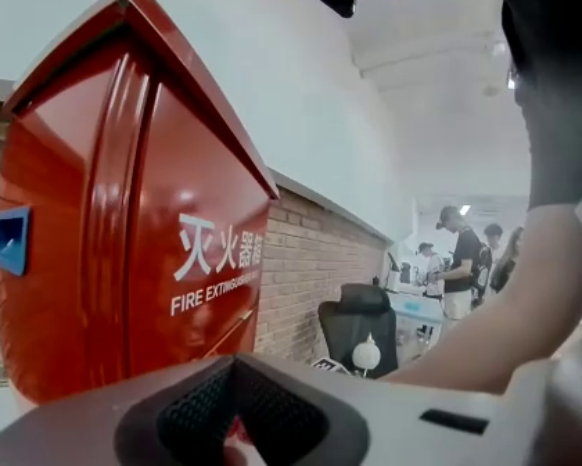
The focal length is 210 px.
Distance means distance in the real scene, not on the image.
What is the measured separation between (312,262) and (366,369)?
63.5 cm

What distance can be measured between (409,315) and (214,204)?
6.616ft

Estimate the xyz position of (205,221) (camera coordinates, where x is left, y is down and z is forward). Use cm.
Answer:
(6.1, -0.9, 14.3)

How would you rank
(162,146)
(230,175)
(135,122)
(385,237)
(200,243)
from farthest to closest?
(385,237) > (230,175) > (200,243) > (162,146) > (135,122)

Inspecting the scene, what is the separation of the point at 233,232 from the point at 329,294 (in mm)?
1393

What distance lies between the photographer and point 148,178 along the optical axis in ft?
0.277

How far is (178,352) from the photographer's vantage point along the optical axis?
11.2 cm

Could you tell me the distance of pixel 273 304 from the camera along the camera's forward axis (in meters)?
0.954

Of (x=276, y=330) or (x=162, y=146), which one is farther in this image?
(x=276, y=330)

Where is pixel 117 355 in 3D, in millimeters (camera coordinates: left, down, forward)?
(75, 56, 63)

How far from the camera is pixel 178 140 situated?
10.5 centimetres

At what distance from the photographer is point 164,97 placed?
89 millimetres

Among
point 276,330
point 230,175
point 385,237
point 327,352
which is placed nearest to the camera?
point 230,175

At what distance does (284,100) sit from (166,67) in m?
0.800

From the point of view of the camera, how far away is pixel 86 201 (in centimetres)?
5.3

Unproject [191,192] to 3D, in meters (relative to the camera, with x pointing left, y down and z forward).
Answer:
(0.062, -0.028, 0.123)

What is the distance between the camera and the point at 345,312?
116.9 cm

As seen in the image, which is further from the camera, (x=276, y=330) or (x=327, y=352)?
(x=327, y=352)

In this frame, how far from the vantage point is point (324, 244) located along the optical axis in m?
1.367

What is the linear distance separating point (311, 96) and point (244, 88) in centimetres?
45.8

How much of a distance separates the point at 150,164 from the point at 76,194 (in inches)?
1.61

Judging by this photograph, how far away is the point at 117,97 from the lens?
0.197 feet
